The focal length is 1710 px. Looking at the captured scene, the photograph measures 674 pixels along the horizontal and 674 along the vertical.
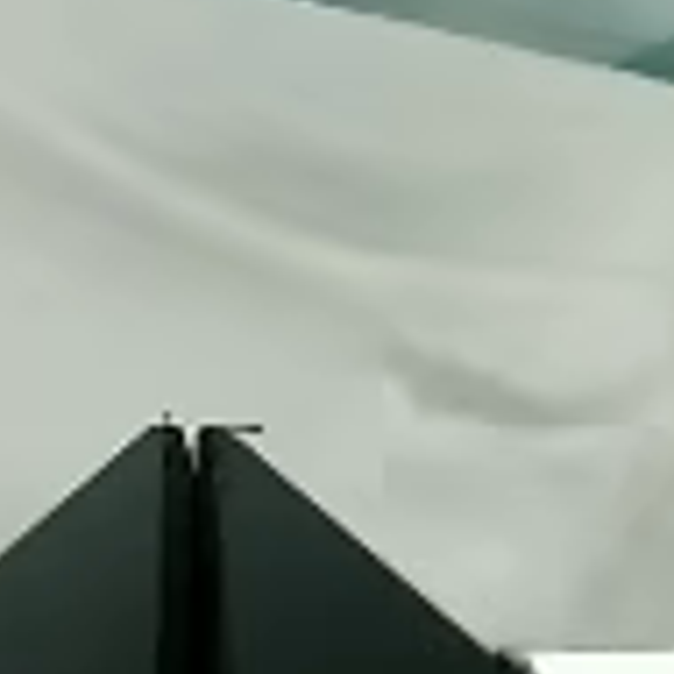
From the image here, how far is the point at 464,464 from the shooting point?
0.510m

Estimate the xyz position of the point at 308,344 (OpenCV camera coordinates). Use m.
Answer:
(-0.008, 0.002, 0.474)

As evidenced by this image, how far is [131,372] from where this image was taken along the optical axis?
445mm

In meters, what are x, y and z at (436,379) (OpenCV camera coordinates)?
(0.029, 0.012, 0.501)

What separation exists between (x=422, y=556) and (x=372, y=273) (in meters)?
0.086

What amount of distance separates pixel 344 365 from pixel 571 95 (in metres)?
0.112

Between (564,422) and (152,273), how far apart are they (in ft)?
0.496

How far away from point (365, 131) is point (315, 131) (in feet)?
0.054

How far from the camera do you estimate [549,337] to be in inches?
20.60

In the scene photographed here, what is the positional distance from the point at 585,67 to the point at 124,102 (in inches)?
6.21

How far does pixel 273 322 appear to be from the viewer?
1.534 ft

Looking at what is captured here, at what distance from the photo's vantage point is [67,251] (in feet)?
1.410

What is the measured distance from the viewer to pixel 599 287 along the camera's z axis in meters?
0.533

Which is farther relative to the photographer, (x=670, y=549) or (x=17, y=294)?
(x=670, y=549)

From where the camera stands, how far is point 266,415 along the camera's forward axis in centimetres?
46.9

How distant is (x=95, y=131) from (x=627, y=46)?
0.184m

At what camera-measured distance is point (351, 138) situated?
0.475 m

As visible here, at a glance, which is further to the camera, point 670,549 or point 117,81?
point 670,549

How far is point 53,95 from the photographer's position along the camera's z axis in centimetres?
42.3

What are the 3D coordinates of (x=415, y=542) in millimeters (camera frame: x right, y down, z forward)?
(22, 60, 503)
